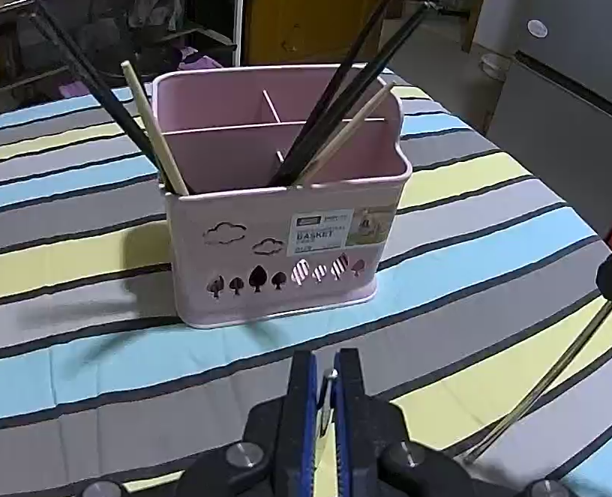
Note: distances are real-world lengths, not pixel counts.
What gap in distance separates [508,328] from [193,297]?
228 mm

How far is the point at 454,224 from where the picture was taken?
39.7cm

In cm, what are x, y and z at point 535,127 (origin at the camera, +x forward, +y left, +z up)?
(116.0, -64.6, 34.4)

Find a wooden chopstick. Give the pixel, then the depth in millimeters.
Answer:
[157, 134], 187 millimeters

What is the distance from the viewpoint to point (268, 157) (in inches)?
10.92

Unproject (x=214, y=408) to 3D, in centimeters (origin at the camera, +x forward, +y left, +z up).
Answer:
(26.1, 5.5, -9.5)

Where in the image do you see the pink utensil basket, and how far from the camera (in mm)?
(284,209), 253 mm

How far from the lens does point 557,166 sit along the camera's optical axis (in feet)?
3.799

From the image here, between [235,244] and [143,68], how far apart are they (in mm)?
1280

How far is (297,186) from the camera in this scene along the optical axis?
24.4 centimetres

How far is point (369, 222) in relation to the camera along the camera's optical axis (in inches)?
11.09

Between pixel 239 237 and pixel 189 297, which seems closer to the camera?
pixel 239 237

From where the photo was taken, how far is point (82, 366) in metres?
0.266

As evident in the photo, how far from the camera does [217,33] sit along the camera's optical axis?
1.517 metres

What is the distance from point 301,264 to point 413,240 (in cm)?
12.7

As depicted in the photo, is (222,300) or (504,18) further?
(504,18)

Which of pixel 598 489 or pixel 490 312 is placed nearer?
pixel 598 489

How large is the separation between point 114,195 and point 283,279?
187 mm

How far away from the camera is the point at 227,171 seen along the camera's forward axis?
0.898 ft
